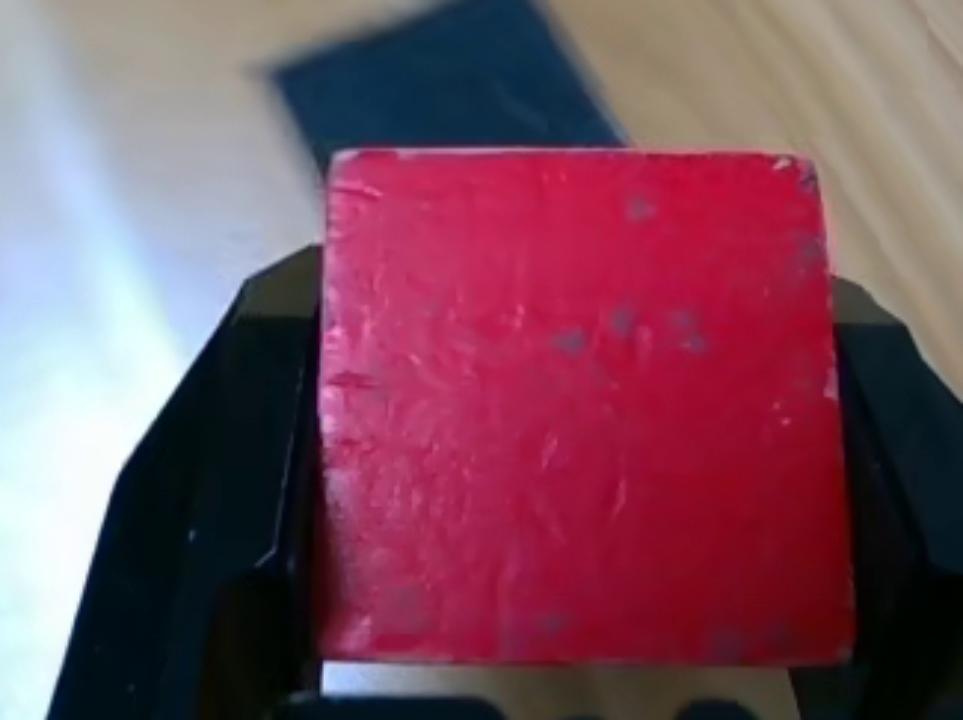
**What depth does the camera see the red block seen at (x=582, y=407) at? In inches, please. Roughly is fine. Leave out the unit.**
4

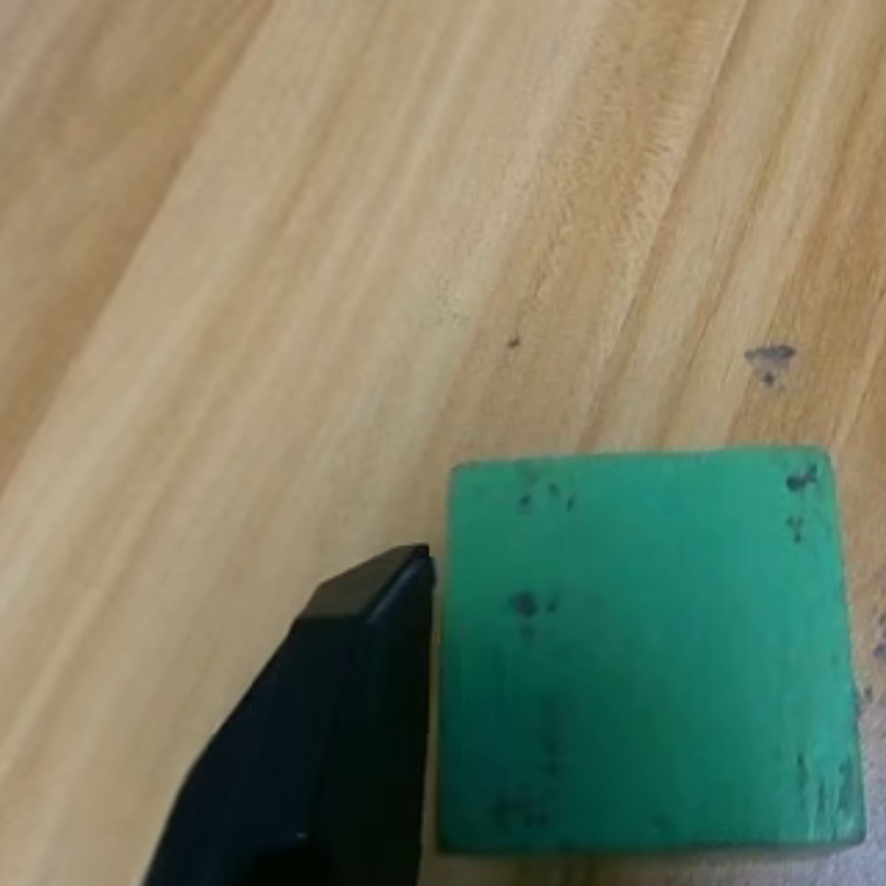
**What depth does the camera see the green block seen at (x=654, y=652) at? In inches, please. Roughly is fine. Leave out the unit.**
4

